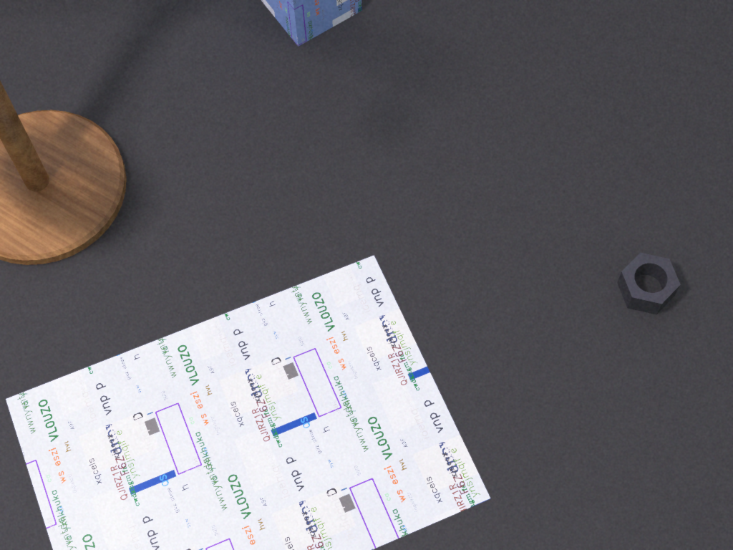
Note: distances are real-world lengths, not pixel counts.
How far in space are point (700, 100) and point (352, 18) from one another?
0.300 metres

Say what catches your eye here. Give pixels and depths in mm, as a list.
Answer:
- nut (654, 270): 926 mm

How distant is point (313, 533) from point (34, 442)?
8.49 inches

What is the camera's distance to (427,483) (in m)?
0.868

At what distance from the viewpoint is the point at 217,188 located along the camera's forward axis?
0.975 metres

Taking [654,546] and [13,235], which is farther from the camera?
[13,235]

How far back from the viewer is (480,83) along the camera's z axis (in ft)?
3.328

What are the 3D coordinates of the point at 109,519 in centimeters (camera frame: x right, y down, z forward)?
(-18.2, 17.3, 86.1)

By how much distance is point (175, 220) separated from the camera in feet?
3.161

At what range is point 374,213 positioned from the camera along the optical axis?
0.963 m

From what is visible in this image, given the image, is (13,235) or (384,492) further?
(13,235)

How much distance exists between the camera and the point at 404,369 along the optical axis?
2.973 feet

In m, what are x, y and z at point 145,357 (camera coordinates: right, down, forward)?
(-0.166, 0.062, 0.914)

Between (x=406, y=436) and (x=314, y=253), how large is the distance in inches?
6.47

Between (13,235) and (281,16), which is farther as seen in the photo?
(281,16)

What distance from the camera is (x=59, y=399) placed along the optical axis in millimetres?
900

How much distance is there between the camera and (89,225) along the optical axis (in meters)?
0.947

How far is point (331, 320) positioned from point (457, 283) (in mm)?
101
